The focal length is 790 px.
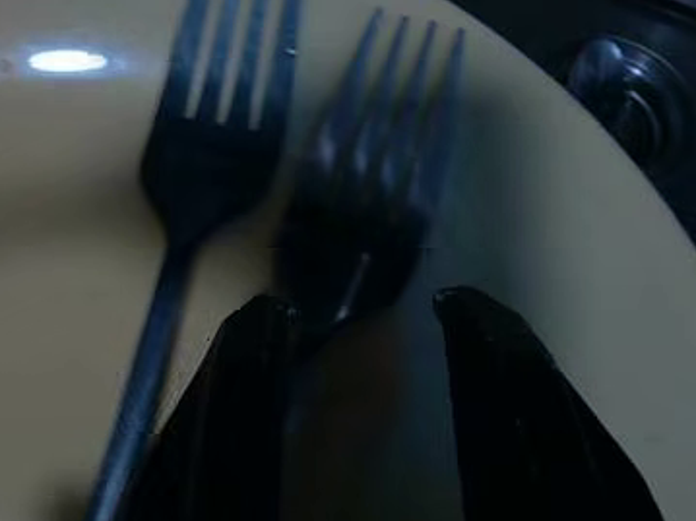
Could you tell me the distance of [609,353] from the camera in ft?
0.407

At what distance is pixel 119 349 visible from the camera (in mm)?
127

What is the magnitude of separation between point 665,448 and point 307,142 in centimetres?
7.5

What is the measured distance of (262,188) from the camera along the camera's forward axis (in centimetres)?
13.6

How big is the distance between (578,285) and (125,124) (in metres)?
0.082

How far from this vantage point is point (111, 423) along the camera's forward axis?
120 mm

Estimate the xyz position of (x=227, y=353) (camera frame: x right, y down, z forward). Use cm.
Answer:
(-1.4, 1.1, 9.2)

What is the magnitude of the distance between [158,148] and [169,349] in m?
0.035

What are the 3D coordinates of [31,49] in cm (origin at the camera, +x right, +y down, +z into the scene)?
(-5.4, -3.7, 13.0)

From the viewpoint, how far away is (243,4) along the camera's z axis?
0.138m

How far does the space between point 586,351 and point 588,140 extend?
0.038 meters

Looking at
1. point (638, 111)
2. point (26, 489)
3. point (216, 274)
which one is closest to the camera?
point (26, 489)

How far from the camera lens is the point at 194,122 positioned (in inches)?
5.32

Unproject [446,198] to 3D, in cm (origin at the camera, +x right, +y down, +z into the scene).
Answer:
(1.7, -1.1, 13.6)

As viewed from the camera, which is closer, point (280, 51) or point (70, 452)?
point (70, 452)

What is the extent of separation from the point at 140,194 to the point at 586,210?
0.077 meters

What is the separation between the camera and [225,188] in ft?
0.444

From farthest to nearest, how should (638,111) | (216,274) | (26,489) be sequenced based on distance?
(638,111), (216,274), (26,489)

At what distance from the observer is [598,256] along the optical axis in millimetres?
131

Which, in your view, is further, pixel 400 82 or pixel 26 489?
pixel 400 82

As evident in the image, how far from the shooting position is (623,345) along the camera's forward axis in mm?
124

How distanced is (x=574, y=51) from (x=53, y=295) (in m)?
0.388

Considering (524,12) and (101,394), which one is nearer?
(101,394)
